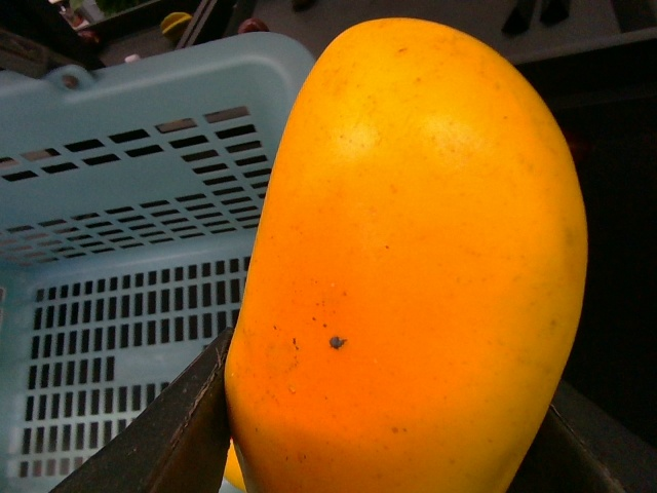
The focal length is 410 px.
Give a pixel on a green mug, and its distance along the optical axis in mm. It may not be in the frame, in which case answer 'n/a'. n/a
Which lies at the greater depth: the spot at (466, 165) or the basket wall at (132, 204)? Tell me briefly. It may not be in the frame, in which case answer 'n/a'. I'd go with the basket wall at (132, 204).
